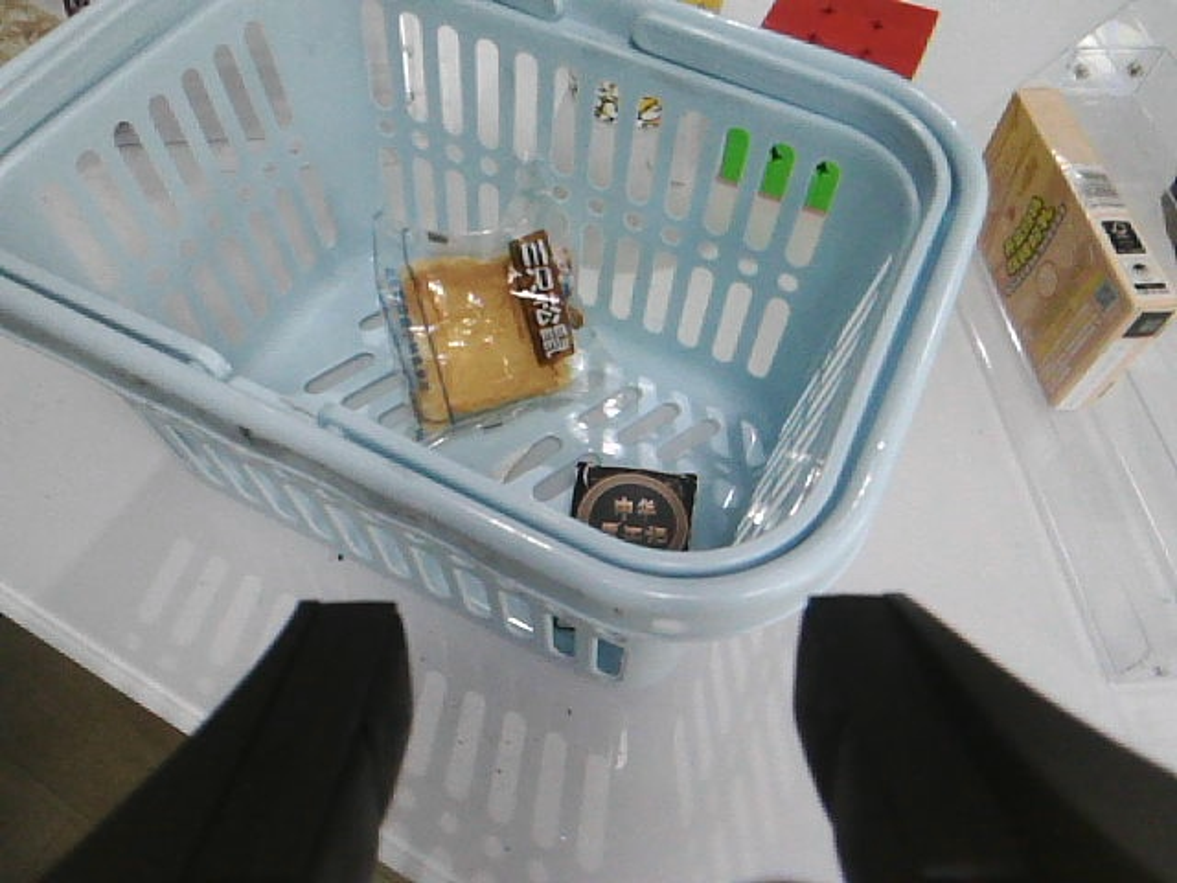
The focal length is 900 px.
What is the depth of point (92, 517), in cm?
42.3
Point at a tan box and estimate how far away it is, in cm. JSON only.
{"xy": [1089, 298], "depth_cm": 43.6}
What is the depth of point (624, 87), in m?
0.366
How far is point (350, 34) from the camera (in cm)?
40.5
